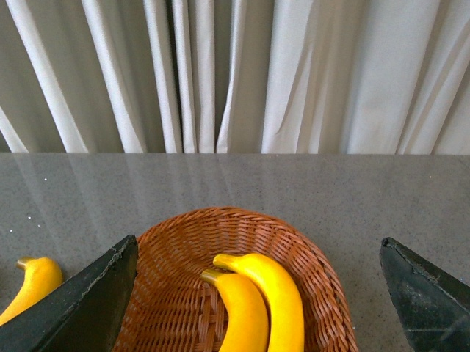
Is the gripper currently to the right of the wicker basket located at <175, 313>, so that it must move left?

Yes

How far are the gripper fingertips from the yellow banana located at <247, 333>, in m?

0.190 m

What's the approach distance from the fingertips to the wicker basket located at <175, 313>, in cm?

12.6 cm

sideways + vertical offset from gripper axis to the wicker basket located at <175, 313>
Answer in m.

0.074 m to the left, 0.217 m down

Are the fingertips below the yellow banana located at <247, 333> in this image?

No

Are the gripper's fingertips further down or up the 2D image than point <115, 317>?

Up

